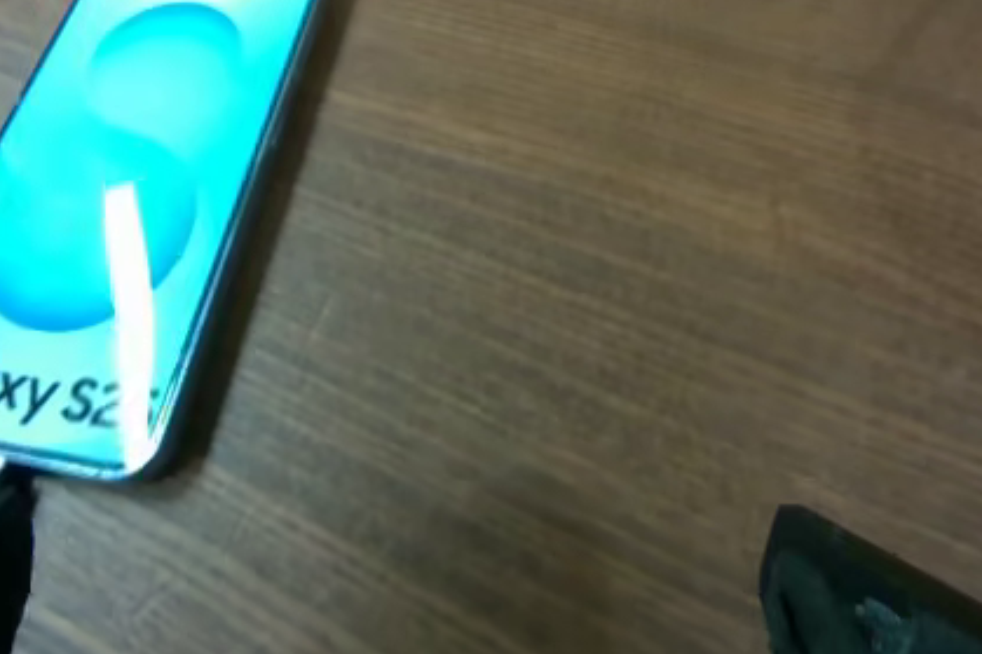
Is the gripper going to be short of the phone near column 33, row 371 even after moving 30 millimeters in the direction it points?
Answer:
yes
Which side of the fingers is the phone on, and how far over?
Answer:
left 72 millimeters
